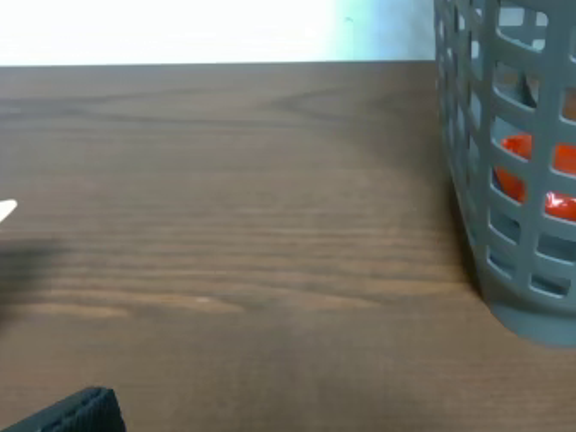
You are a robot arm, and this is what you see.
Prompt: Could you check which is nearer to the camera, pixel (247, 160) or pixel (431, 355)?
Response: Should be pixel (431, 355).

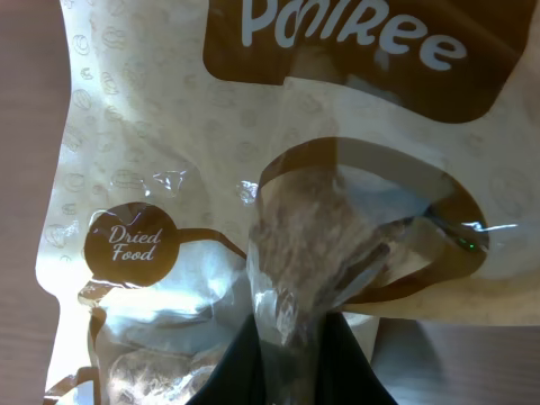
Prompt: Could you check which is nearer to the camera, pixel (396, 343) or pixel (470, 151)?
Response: Should be pixel (470, 151).

